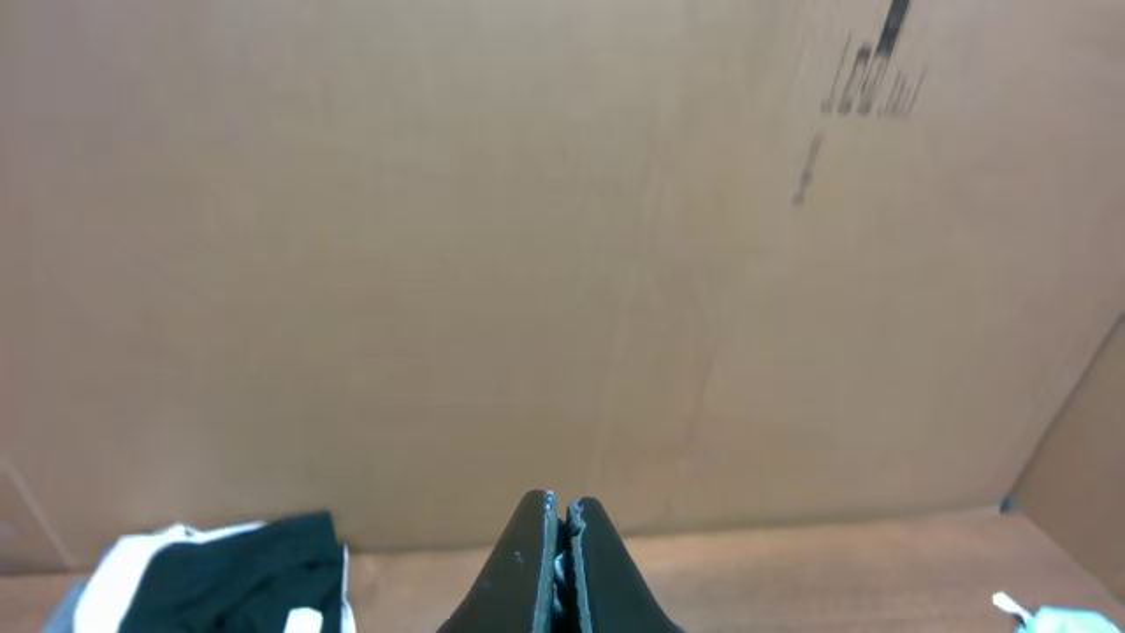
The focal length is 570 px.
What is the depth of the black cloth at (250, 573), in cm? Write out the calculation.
Actual span ≈ 20.3 cm
Opposite edges: (145, 573), (341, 573)
Span in pixels = 341 − 145 = 196 px
Depth = focal length × actual span / span in pixels = 570 × 20.3 / 196 = 59.0 cm
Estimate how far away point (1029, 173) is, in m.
0.685
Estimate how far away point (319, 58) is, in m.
0.473
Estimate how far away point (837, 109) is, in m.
0.597
